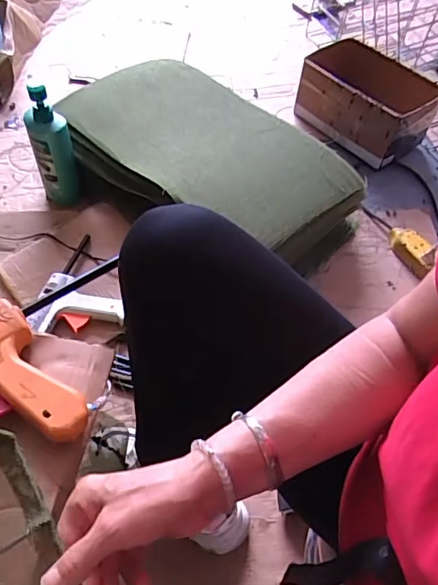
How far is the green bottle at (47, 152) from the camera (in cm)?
99.2
